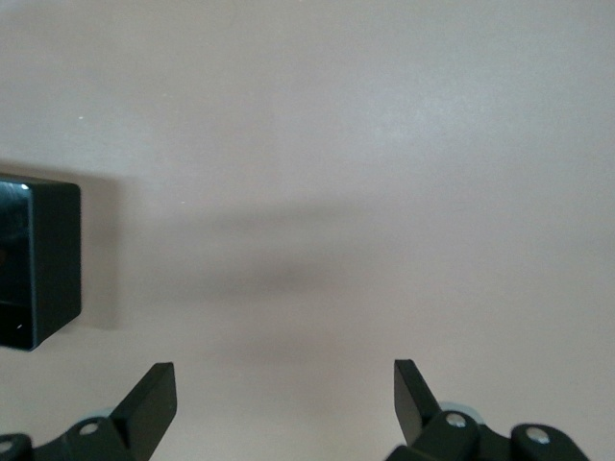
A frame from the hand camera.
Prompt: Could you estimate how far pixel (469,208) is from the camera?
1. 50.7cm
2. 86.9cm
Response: 1.

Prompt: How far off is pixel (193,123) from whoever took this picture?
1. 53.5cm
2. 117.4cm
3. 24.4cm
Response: 1.

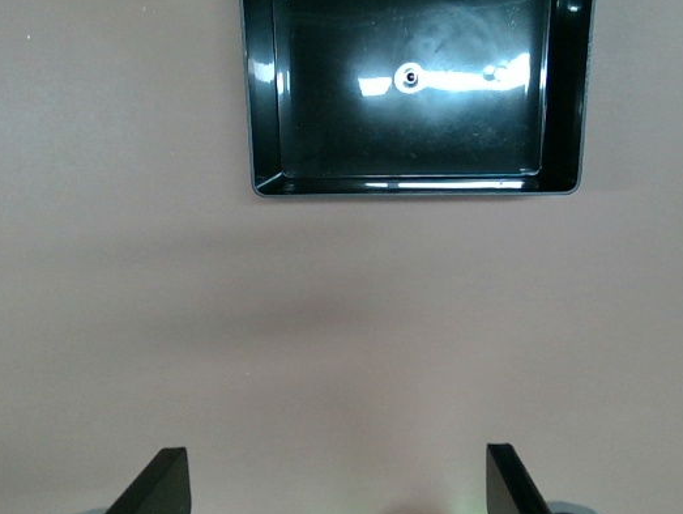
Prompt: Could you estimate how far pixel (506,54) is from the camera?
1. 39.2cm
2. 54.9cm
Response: 2.

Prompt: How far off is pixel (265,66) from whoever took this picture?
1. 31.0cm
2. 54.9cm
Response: 2.

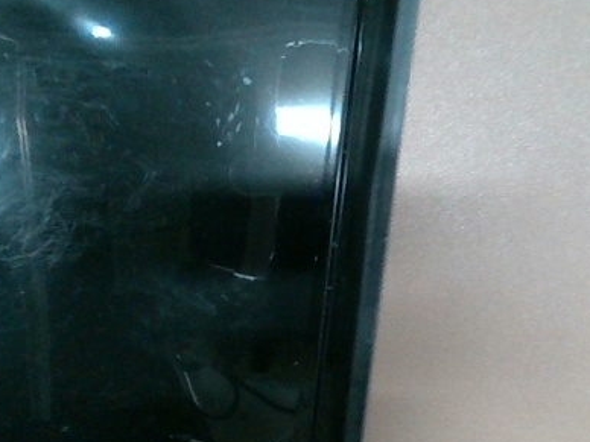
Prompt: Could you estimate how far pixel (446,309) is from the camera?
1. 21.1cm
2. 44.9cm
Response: 1.

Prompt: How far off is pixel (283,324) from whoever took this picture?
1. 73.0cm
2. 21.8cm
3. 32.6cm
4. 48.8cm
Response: 2.

